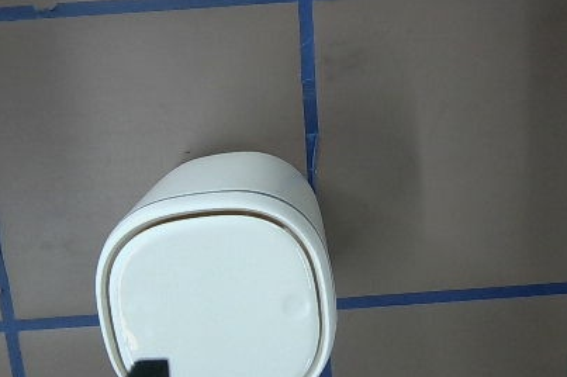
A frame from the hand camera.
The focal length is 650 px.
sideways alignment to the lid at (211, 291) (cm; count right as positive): -6.9
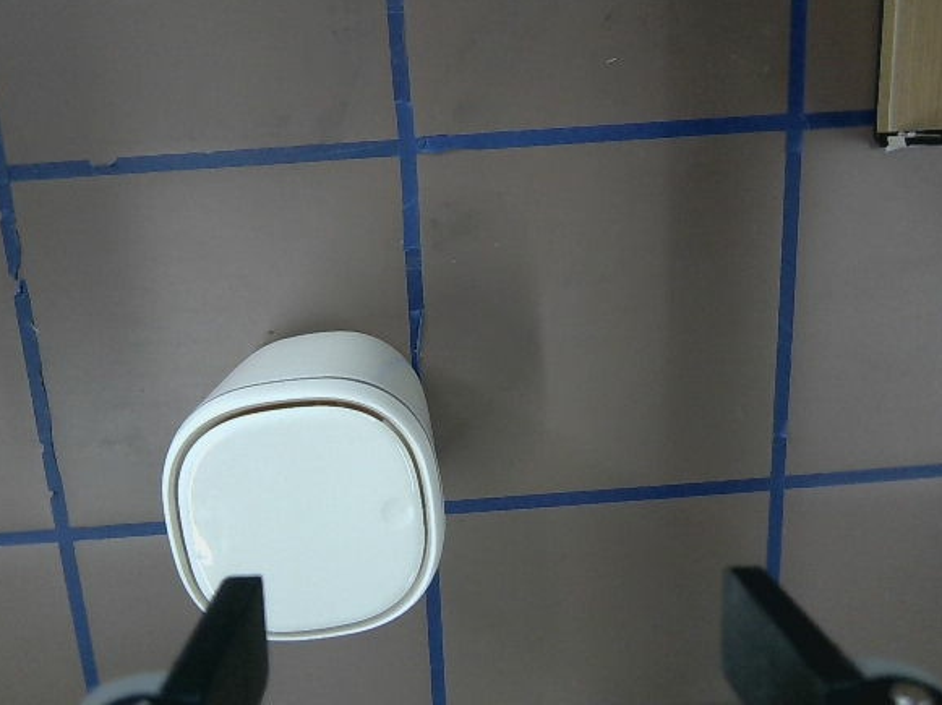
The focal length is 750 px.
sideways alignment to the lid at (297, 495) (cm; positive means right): -7.5
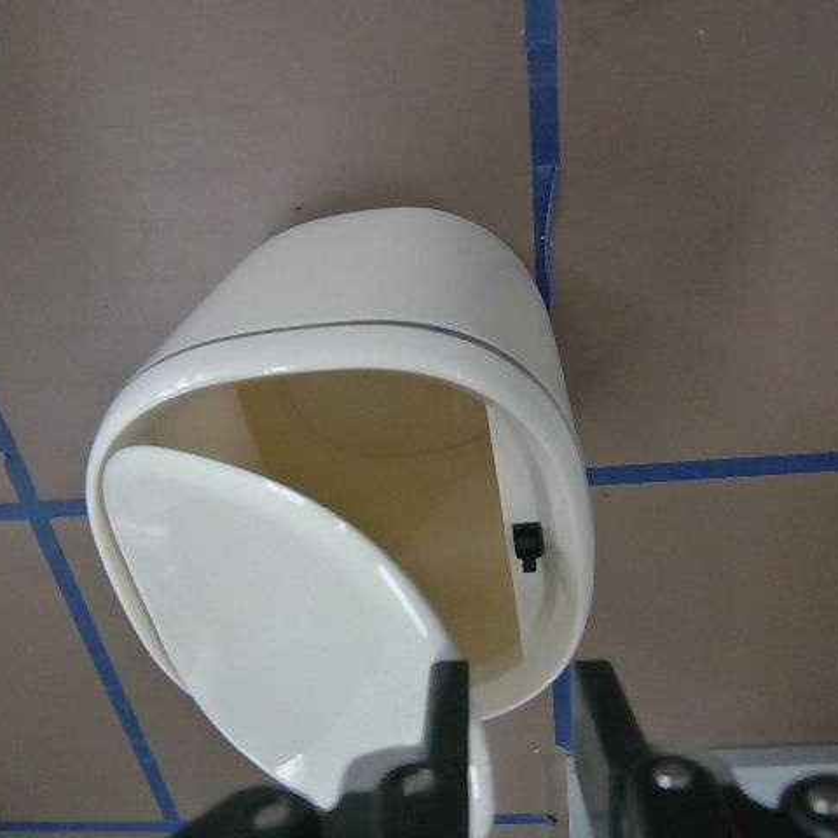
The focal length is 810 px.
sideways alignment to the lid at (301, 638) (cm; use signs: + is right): -5.5
